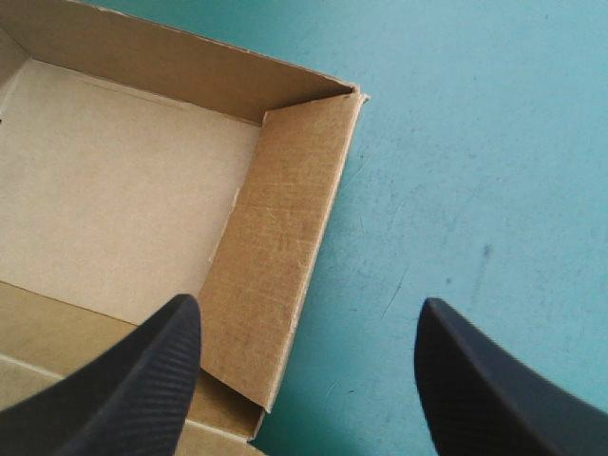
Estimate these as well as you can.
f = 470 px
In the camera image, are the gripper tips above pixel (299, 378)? yes
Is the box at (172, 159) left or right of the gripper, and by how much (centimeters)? 10.3 cm left
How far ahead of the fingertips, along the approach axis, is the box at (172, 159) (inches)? about 9.8 in
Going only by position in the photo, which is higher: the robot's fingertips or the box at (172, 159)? the box at (172, 159)
